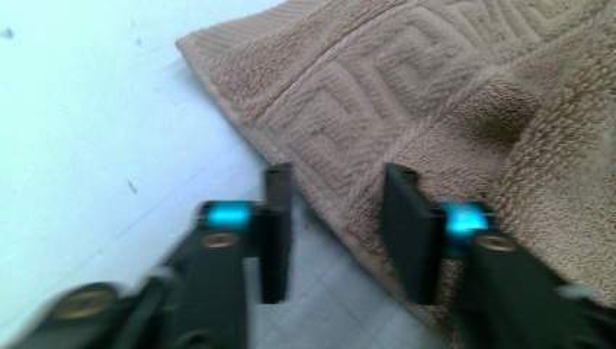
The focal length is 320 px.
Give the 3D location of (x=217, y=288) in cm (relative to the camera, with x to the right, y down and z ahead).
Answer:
(-1.6, 2.1, 5.7)

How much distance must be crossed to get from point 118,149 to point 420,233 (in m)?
0.111

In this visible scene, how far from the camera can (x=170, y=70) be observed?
135mm

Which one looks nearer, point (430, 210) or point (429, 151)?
point (430, 210)

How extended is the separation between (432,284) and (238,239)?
47 millimetres

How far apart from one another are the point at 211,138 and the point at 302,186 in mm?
48

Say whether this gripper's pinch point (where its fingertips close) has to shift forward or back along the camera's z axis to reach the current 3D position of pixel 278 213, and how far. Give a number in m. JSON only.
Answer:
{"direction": "back", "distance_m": 0.040}

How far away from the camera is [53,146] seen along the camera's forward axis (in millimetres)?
118

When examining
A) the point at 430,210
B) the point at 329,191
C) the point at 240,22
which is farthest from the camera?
the point at 240,22

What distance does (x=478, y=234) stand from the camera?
0.072m

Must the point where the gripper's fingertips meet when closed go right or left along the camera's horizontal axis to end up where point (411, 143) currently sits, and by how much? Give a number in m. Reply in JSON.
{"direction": "right", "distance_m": 0.024}

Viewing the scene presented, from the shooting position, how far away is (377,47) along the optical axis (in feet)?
0.398

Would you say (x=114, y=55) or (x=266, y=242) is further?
(x=114, y=55)

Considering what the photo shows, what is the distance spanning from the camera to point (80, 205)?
109 millimetres

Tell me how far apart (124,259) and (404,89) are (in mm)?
112

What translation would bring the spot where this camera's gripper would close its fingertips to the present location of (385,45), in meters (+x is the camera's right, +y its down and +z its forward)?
(0.020, -0.057, 0.008)

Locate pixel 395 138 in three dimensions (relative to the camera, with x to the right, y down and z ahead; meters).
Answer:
(0.029, -0.012, 0.103)

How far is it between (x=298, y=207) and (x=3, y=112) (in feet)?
0.412

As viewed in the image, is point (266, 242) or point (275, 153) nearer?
point (266, 242)

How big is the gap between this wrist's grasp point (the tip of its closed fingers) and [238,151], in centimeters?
3.8

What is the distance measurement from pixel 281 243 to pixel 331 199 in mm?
25

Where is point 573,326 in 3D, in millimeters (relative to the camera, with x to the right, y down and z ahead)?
(42, 24, 50)

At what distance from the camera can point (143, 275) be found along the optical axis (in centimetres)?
10.1

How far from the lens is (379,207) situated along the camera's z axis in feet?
0.303

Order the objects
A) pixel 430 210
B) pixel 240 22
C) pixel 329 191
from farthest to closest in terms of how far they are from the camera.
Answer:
pixel 240 22
pixel 329 191
pixel 430 210

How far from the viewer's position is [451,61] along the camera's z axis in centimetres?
11.6

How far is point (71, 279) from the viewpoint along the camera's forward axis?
100mm
